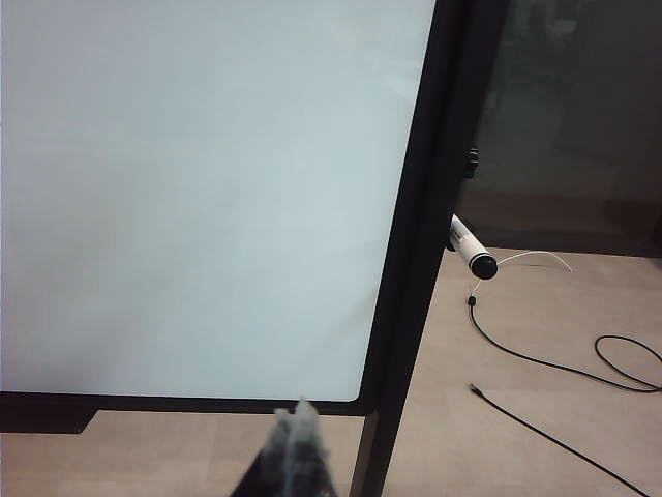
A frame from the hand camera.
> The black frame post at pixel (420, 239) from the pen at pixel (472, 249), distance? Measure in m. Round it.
Straight line: 0.04 m.
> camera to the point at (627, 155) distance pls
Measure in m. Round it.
Looks like 2.02 m.
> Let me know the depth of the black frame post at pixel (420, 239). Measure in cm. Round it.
Depth: 31 cm.
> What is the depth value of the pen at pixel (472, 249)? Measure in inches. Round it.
It's 11 in away.
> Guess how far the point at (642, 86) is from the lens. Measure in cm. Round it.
The camera is 187 cm from the point at (642, 86).
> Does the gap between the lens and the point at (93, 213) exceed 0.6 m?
No
